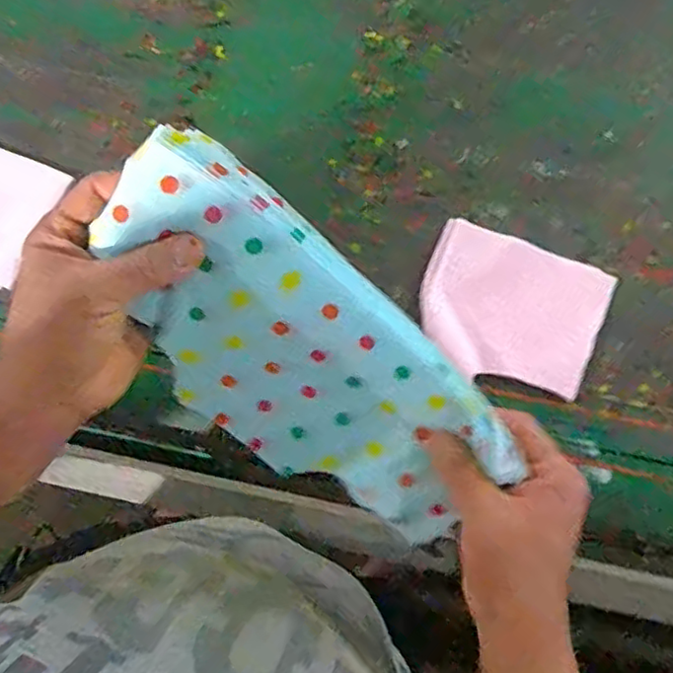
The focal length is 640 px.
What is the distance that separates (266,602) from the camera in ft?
1.310

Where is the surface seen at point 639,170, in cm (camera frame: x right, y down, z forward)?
(30.0, -16.4, 63.6)

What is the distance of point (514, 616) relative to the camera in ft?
1.299

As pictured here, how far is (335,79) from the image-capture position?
64.9cm

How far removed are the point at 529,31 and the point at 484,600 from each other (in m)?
0.569

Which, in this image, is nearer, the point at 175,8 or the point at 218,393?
the point at 218,393

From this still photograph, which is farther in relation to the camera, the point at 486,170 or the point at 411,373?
the point at 486,170

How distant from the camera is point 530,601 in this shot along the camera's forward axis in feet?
1.289

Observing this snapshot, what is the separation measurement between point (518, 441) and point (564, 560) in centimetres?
7.8

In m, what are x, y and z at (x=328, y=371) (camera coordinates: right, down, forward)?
(-0.005, 0.021, 0.391)

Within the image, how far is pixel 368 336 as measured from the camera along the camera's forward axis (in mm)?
370

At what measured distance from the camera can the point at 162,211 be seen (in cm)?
34.3

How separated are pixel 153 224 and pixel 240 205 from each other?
1.86 inches

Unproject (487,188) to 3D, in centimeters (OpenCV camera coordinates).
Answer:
(15.2, -14.8, 64.5)

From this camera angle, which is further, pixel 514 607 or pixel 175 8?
pixel 175 8

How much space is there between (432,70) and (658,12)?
0.250 meters

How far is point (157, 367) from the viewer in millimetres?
403

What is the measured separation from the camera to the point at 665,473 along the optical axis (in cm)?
58.6

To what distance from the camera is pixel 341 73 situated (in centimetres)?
64.9

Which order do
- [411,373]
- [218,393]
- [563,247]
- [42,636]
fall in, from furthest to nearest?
[563,247]
[218,393]
[411,373]
[42,636]

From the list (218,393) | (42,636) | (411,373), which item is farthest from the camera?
(218,393)

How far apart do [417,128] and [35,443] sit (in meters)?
0.465

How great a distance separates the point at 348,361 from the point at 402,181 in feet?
1.024
